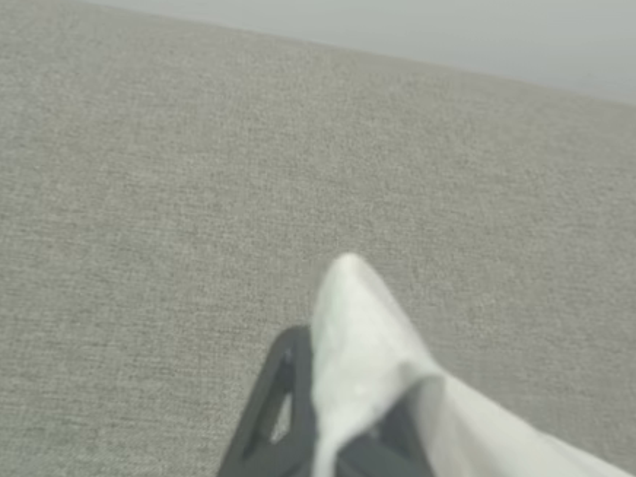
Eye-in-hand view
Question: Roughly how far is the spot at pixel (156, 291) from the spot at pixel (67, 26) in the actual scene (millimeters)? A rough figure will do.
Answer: about 232 millimetres

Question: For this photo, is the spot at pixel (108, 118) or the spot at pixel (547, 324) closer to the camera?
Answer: the spot at pixel (547, 324)

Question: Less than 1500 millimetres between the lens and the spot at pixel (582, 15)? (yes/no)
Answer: yes

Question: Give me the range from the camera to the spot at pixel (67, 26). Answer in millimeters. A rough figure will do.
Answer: about 423 millimetres

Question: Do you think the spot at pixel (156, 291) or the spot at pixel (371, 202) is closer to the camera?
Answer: the spot at pixel (156, 291)

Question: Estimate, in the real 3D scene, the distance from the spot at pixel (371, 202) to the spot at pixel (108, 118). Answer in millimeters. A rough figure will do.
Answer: about 128 millimetres

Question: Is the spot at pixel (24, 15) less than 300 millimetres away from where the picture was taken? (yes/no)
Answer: no

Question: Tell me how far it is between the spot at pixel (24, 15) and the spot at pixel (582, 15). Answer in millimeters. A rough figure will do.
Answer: about 464 millimetres

